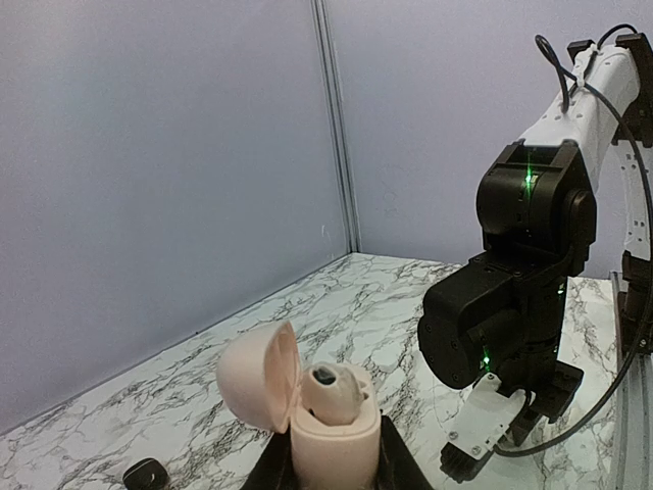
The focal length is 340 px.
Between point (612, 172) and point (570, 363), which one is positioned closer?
point (570, 363)

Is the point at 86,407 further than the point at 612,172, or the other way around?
the point at 612,172

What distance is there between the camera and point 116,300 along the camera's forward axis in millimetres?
548

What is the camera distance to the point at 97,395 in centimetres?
45.9

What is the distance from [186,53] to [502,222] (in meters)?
0.689

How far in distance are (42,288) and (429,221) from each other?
2.892ft

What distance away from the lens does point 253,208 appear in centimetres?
77.9

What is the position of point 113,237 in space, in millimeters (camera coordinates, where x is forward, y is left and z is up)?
(538, 398, 26)

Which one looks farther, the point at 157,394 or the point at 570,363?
the point at 157,394

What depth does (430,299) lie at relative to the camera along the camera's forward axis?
0.207 m

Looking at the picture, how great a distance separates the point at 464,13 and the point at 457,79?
16.5 centimetres

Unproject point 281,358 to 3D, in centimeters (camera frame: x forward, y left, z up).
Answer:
(8.3, 1.3, -2.7)

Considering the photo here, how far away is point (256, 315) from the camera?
69.7 centimetres

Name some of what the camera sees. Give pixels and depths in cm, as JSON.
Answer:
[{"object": "charging case", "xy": [337, 441], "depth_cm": 6.4}]

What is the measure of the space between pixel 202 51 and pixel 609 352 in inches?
36.56

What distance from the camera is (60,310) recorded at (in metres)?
0.464

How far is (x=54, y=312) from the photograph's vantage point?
0.456 meters

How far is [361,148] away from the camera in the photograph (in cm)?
94.9
